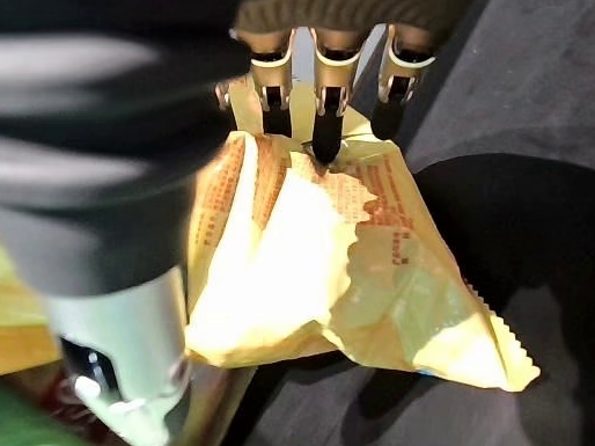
1. From this vantage point, how far off is the spot at pixel (412, 429)?
15.8 centimetres or so.
2. Please compute the straight-line distance between the spot at pixel (515, 289) and the spot at pixel (412, 429).
Estimated: 7.4 centimetres.
3. camera-to-spot at pixel (516, 86) minus camera-to-spot at pixel (382, 409)?
Roughly 5.3 centimetres.
4. distance from camera to the spot at pixel (173, 5)?
It's 4.6 centimetres away.
5. Give me the depth of the spot at pixel (318, 406).
Roughly 19.6 centimetres.
